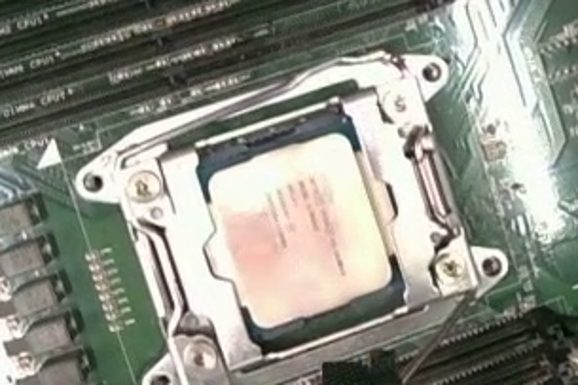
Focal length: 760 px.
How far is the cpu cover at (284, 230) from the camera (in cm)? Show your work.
Physical span ≈ 8.3 cm
Endpoints: (144, 277), (446, 177)
Span in the image = √((446 - 144)² + (277 - 177)²) = 318 px
Depth = focal length · physical span / span in the image = 760 · 8.3 / 318 = 19.8 cm
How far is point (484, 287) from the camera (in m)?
0.21
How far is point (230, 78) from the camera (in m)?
0.20
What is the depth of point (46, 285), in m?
0.19
